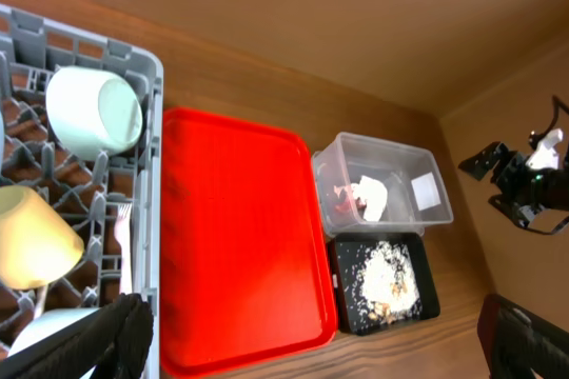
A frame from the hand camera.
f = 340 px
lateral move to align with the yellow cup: 27.2 centimeters left
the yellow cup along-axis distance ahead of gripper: 19.6 centimeters
